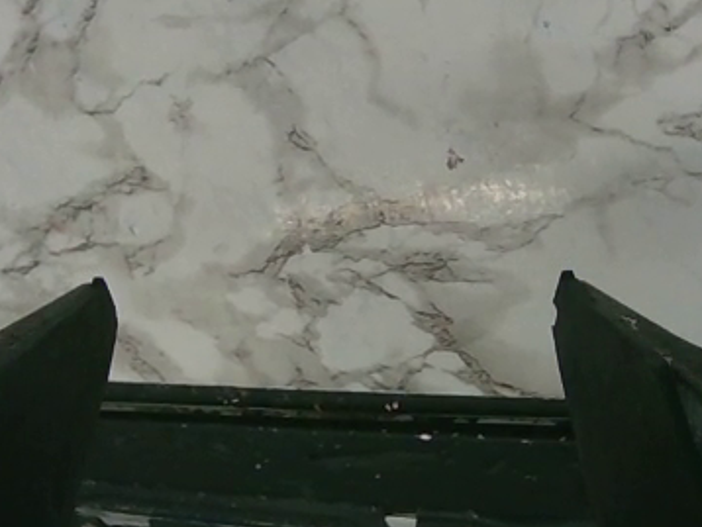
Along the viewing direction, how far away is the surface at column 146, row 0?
341mm
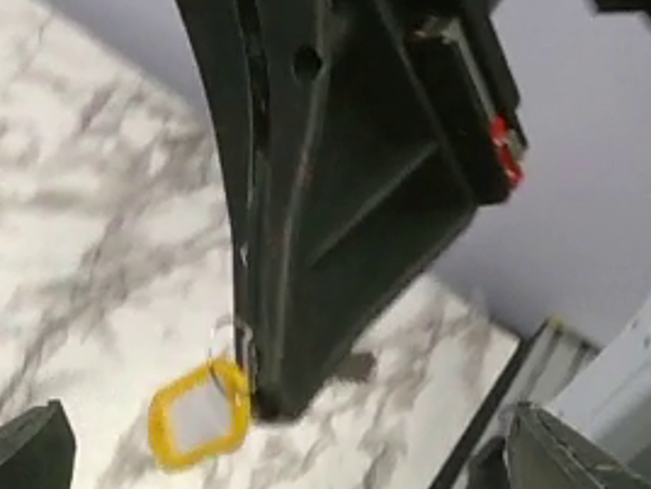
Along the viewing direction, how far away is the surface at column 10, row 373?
741mm
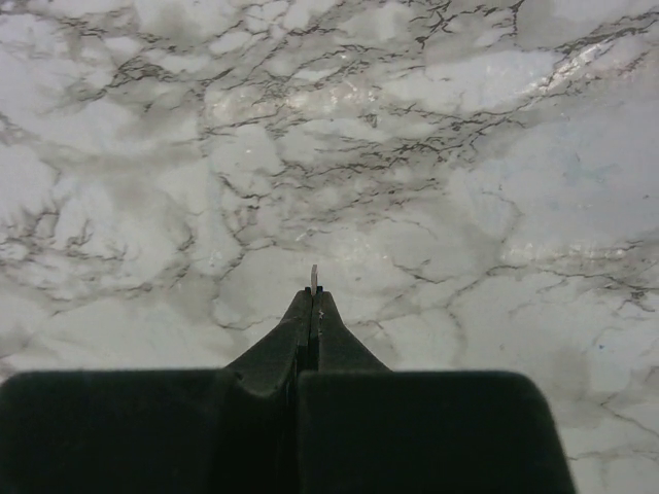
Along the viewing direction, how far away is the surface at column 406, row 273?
227mm
